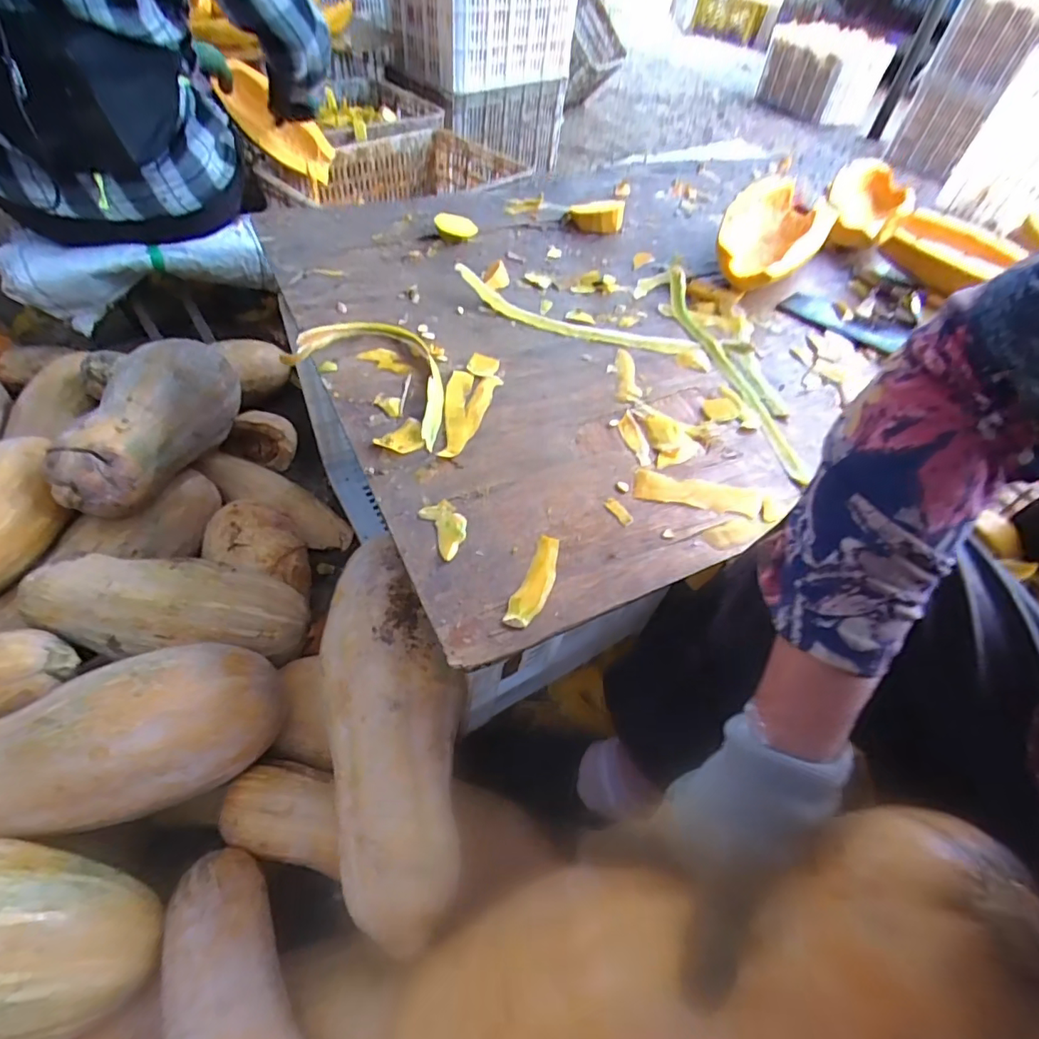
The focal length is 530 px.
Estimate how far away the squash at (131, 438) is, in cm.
70.8
